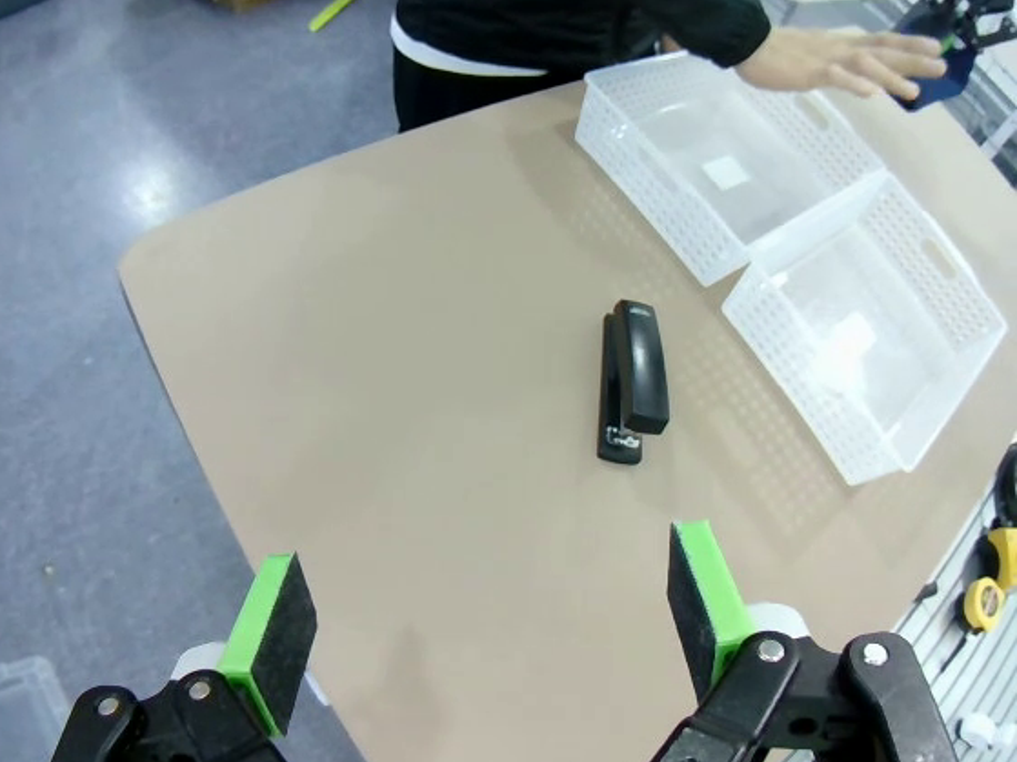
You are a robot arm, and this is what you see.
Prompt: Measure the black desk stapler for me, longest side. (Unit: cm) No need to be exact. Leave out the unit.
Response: 12

